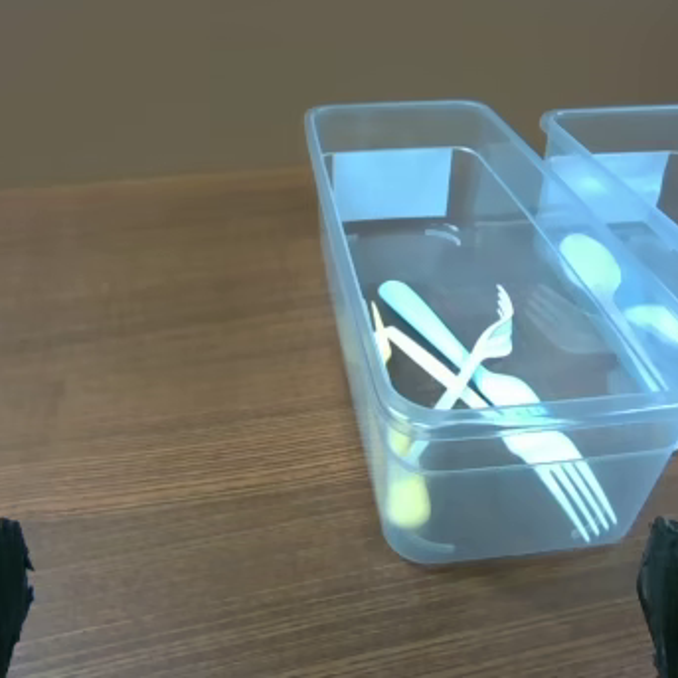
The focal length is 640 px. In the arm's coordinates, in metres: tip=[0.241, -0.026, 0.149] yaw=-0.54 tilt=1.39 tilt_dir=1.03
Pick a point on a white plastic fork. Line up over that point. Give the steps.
White plastic fork: pixel (491, 348)
Going straight down, the gripper lands: below the picture
Gap right in the picture: about 0.093 m
Gap up in the picture: about 0.249 m
Picture right, in the arm's axes = (cos(yaw), sin(yaw)) = (cos(-0.54), sin(-0.54)) = (0.858, -0.514)
Picture up, in the arm's axes = (-sin(yaw), cos(yaw)) = (0.514, 0.858)
Move = gap right * picture right + gap up * picture up = 0.093 * (0.858, -0.514) + 0.249 * (0.514, 0.858) = (0.208, 0.166) m
New position = tip + move = (0.241, -0.026) + (0.208, 0.166) = (0.449, 0.140) m
Length of the move = sqrt(0.208^2 + 0.166^2) = 0.266 m
Already lined up (within 0.02 m)? 0.266 >= 0.02, so no
